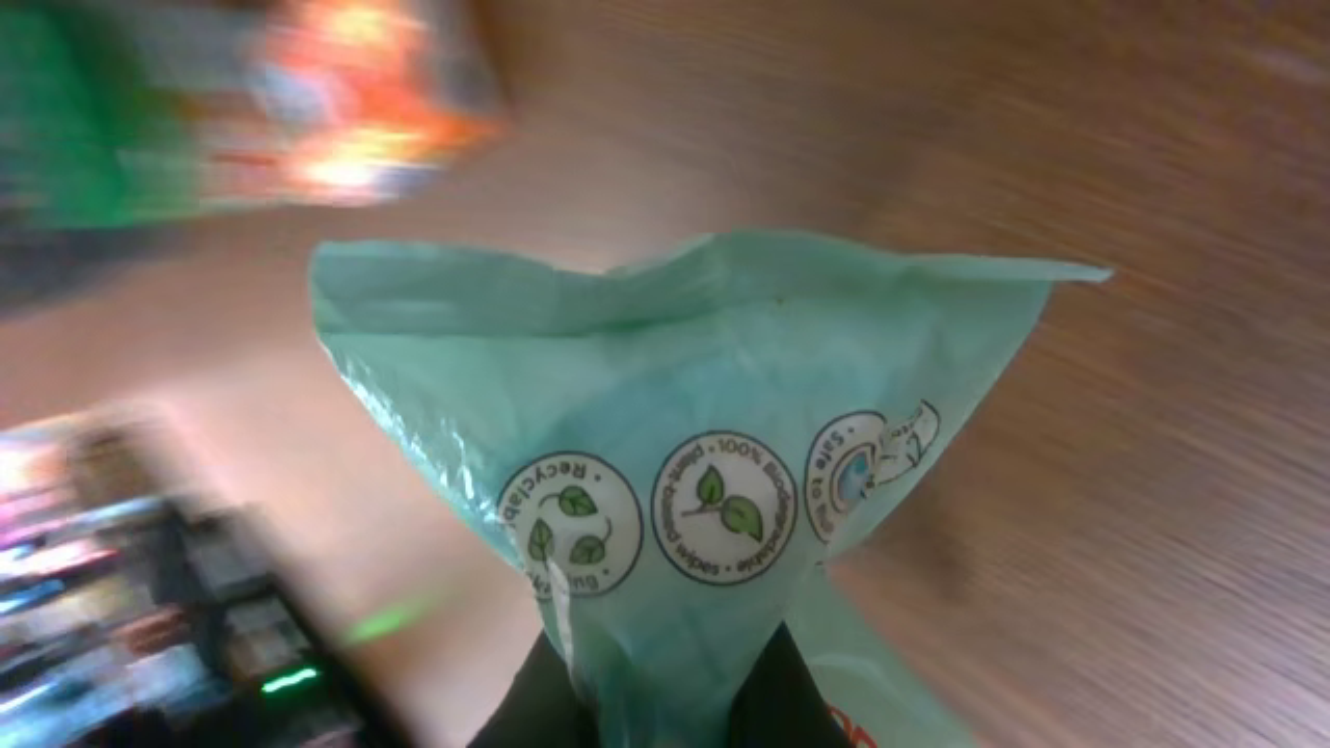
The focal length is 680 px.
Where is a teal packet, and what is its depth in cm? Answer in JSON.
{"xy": [672, 418], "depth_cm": 6.9}
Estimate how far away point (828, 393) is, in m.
0.073
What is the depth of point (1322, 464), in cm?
9.8
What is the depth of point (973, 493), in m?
0.136
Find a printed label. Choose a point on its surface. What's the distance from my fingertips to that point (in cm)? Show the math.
Where the fingertips would meet: pixel (657, 619), depth ~ 9.5 cm
Printed label: pixel (722, 497), depth ~ 6.6 cm
Ahead = object depth - fingertip depth = 6.6 - 9.5 = -2.9 cm
Right of the fingertips ~ 0.6 cm
Down from the fingertips ~ -2.2 cm
Total distance = sqrt(ahead**2 + right**2 + down**2) = sqrt((-2.9)**2 + 0.6**2 + (-2.2)**2) = 3.7 cm
